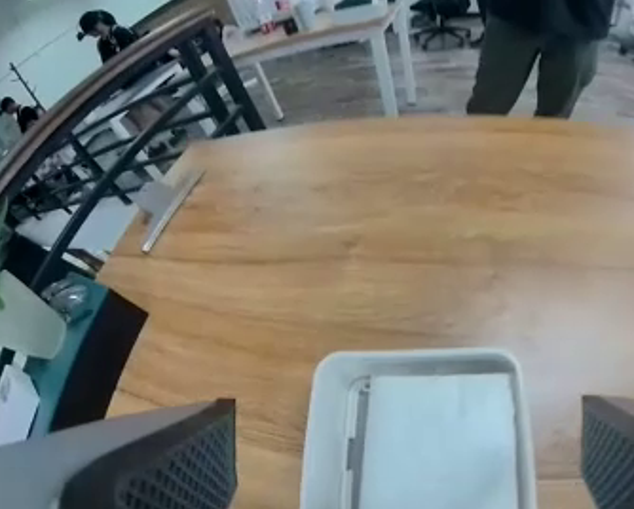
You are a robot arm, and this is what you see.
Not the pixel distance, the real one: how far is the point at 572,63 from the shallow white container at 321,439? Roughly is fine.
1097 mm
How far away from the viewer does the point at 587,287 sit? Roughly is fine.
180 mm
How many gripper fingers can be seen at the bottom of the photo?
There are two gripper fingers.
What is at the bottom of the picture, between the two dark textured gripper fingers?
It is a shallow white tray with rounded corners and a flat white piece inside it.
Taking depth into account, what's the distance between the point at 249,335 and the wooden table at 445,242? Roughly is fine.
221 mm
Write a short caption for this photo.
Gripper above a white tray on a wooden table
